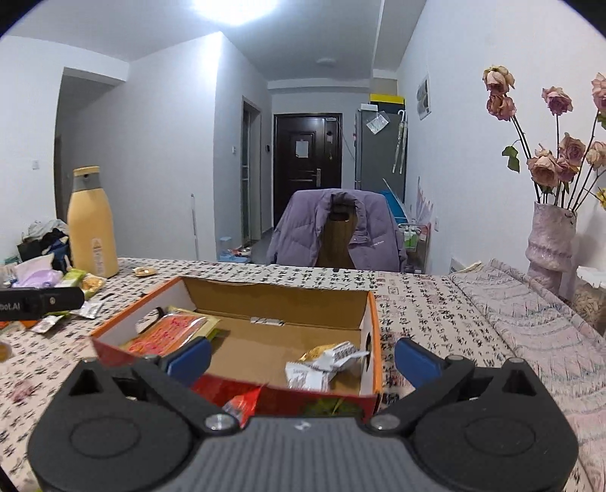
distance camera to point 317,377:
0.3 metres.
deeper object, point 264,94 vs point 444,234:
Point 264,94.
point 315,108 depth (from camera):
4.1 metres.
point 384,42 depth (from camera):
2.2 metres.
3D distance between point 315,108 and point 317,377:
4.8 metres.
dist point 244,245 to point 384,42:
3.1 metres.
